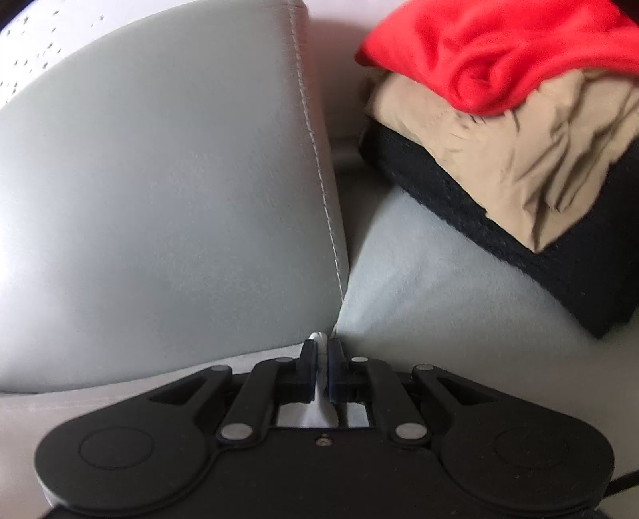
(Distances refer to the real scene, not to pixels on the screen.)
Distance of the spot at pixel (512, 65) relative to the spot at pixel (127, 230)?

I get 22.9 cm.

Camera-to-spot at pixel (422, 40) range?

Depth: 11.4 cm.

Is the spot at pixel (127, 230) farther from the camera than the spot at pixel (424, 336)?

yes

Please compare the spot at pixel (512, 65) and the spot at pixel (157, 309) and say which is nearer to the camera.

That would be the spot at pixel (512, 65).

